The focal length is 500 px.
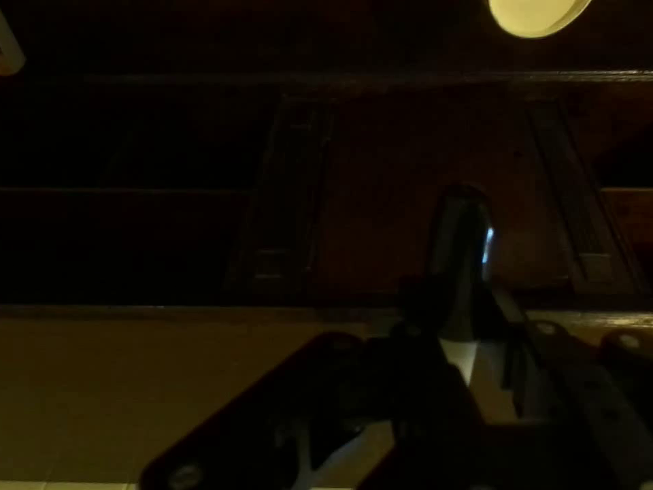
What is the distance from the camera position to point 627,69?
15.92 inches

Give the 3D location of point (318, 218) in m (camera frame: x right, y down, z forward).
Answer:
(-0.005, -0.018, 0.333)

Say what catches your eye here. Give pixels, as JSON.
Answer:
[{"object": "marker", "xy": [460, 252]}, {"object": "cup", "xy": [531, 15]}]

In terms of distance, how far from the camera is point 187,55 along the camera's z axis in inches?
17.25

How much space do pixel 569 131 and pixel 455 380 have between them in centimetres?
35.6

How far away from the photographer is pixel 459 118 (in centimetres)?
39.6

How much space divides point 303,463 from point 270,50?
388 mm

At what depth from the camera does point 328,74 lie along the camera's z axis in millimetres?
433

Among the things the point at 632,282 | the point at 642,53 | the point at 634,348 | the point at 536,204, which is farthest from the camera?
the point at 642,53

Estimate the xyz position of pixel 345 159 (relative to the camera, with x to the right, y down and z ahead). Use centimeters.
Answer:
(1.5, -6.5, 37.7)

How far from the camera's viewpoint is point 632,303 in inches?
10.25

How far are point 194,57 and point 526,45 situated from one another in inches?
11.02

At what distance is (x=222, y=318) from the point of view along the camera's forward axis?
10.72 inches

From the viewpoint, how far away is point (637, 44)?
0.390 metres

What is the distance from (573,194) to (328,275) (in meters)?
0.179

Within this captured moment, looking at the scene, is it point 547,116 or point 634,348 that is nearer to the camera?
point 634,348

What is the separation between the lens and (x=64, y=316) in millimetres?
287

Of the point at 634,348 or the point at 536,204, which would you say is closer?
the point at 634,348
